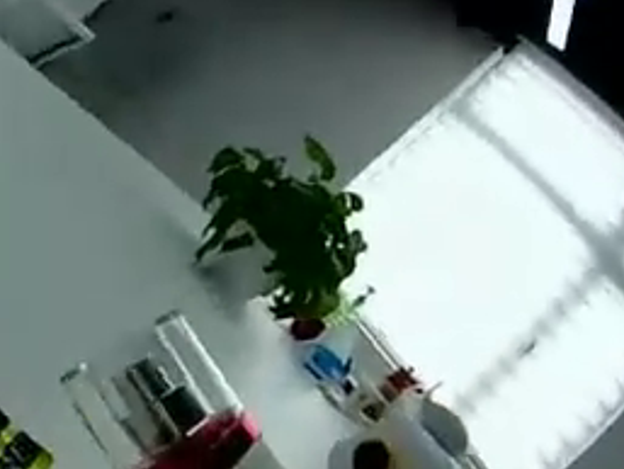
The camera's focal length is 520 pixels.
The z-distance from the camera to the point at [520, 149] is 2.58 m.
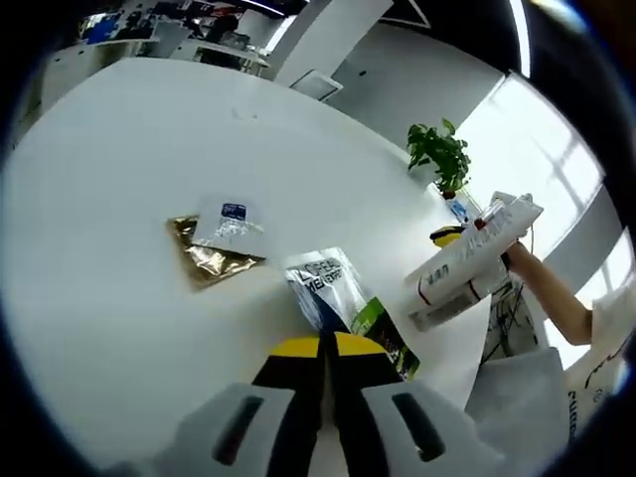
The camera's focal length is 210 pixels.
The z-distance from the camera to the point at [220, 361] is 0.10 m.
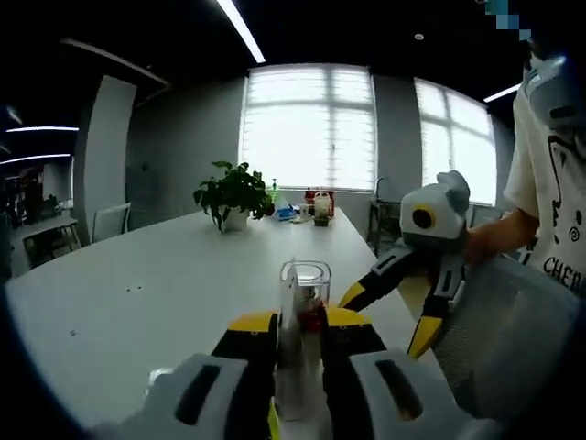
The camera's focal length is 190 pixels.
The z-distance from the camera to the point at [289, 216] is 1.22 m.
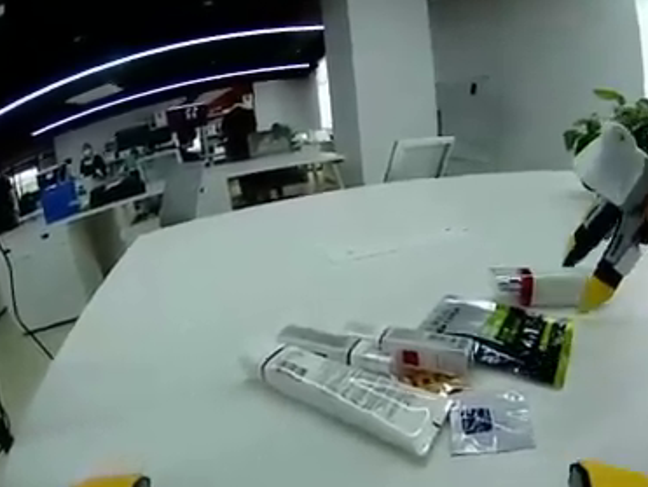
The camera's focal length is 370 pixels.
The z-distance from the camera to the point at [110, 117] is 5.15 m.
